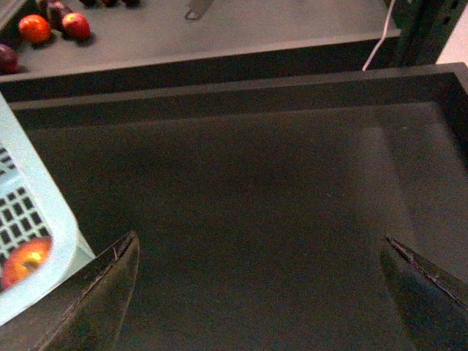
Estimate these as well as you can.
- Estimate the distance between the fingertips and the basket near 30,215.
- Around 402 mm to the basket near 30,215.
